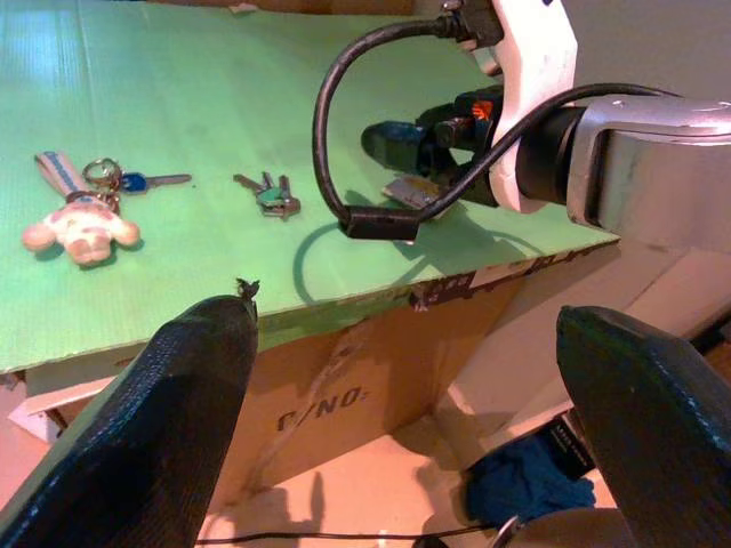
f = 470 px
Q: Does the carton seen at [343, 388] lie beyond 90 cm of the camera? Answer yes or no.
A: No
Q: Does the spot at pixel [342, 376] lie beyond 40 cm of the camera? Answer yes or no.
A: Yes
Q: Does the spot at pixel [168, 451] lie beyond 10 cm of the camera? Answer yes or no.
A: No
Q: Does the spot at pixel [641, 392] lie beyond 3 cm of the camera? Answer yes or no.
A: Yes
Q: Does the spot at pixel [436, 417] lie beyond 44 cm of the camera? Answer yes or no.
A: Yes
